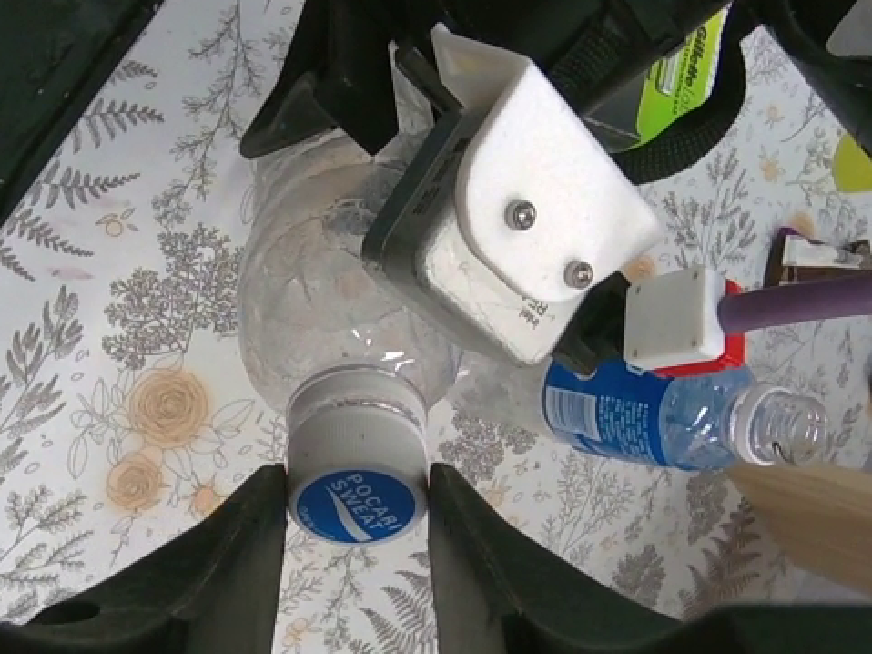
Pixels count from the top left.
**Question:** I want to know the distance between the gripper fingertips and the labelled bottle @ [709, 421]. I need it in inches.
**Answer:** about 7.5 inches

